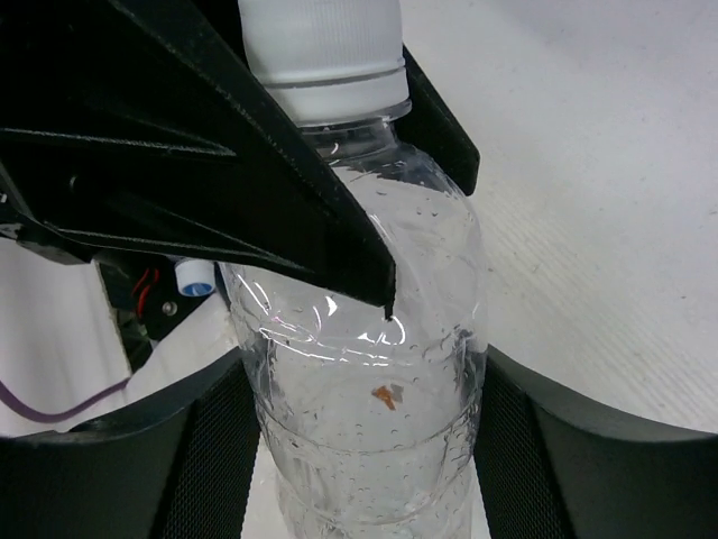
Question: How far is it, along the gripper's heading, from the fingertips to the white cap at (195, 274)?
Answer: 16 centimeters

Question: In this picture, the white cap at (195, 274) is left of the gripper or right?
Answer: left

